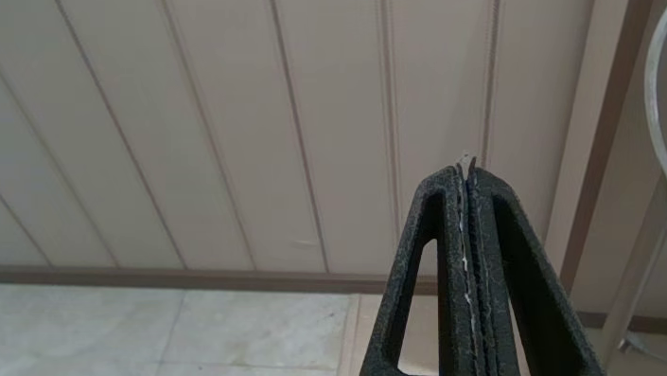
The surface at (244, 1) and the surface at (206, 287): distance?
around 19.8 in
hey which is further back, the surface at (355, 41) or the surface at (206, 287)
the surface at (206, 287)
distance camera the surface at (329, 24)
around 26.3 in
